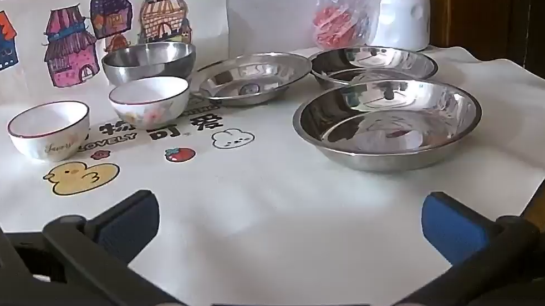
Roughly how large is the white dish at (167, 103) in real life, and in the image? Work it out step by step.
True size ≈ 8.5 cm
Edges: (113, 108), (189, 96)
Apparent size = √((189 - 113)² + (108 - 96)²) = 77 px
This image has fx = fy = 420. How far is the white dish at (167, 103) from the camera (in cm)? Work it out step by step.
Distance = focal length · true size / apparent size = 420 · 8.5 / 77 = 46.4 cm
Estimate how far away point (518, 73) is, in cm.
56.9
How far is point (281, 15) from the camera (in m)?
0.695
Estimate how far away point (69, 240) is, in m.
0.072
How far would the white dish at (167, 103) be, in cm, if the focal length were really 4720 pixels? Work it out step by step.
Distance = focal length · true size / apparent size = 4720 · 8.5 / 77 = 521.0 cm
